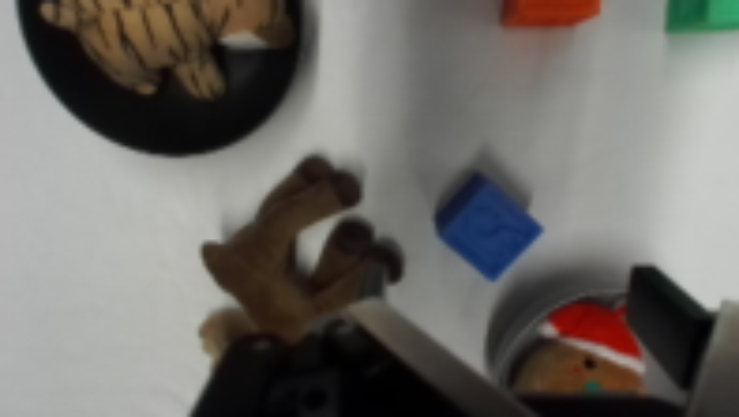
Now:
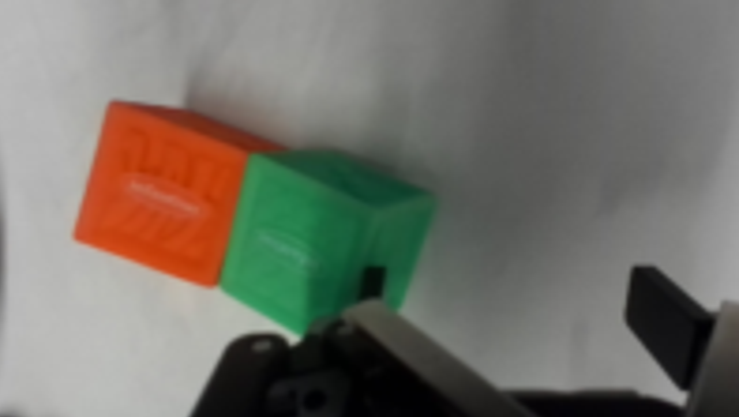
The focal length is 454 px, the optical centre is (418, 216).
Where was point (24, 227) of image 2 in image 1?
[333, 23]
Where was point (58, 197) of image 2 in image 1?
[356, 1]
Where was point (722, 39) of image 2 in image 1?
out of view
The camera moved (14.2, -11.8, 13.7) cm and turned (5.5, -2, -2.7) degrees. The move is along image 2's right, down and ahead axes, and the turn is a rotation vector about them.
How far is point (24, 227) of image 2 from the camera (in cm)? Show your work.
Match in image 1: (333, 23)
Lens distortion: small
Without the rotation = (333, 23) rotated by (-5.5, 2, 2.7) degrees = (360, 70)
Parallax in x = 360 - 24 = 336 px
Pixels from centre = 360 - 418 = -58 px
Depth = (focal length * move right - pixels from centre * move ahead) / parallax = (454 * 14.2 - (-58) * 13.7) / 336 = (6446.8 - (-794.6)) / 336 = 7241.4 / 336 = 21.6 cm
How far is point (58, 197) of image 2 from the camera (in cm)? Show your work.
Match in image 1: (356, 1)
Lens distortion: small
Without the rotation = (356, 1) rotated by (-5.5, 2, 2.7) degrees = (383, 51)
Parallax in x = 383 - 58 = 325 px
Pixels from centre = 383 - 418 = -35 px
Depth = (focal length * move right - pixels from centre * move ahead) / parallax = (454 * 14.2 - (-35) * 13.7) / 325 = (6446.8 - (-479.5)) / 325 = 6926.3 / 325 = 21.3 cm
